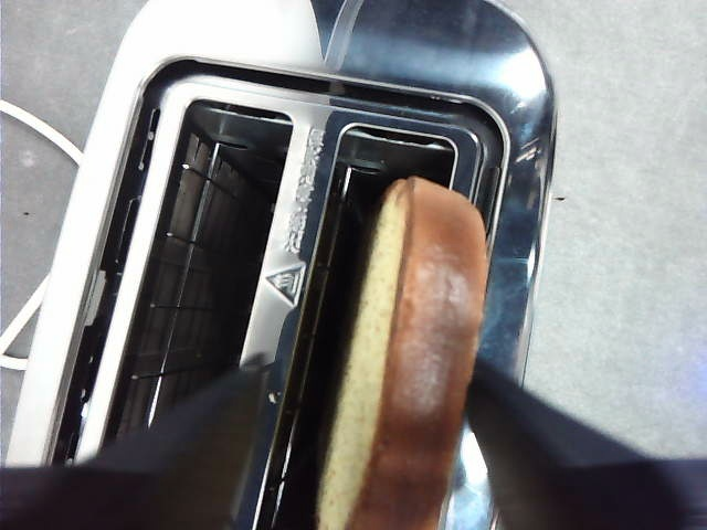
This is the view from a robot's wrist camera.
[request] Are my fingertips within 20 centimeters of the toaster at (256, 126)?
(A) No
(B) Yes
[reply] B
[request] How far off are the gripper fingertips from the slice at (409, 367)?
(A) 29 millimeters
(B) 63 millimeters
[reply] A
